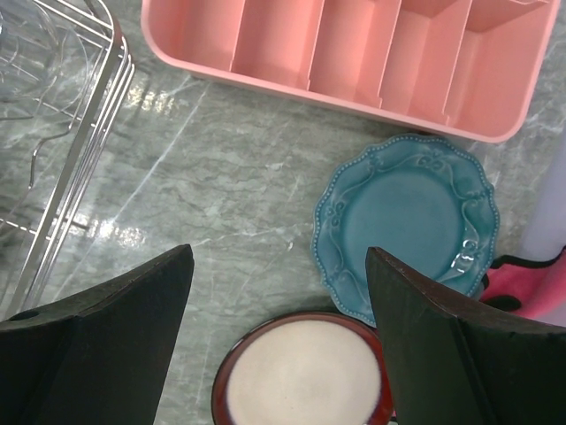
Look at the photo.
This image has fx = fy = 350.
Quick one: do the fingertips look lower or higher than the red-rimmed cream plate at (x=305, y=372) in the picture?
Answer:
higher
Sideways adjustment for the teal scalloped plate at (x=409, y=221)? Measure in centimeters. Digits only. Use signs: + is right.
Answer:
13.1
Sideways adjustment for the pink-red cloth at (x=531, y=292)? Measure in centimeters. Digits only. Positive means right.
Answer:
26.5
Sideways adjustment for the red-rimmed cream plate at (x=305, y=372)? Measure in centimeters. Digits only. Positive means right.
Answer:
2.2
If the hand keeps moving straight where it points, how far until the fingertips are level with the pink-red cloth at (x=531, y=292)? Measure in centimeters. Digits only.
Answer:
9.1
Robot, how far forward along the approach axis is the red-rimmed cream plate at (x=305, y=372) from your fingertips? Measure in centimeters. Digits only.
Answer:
2.7
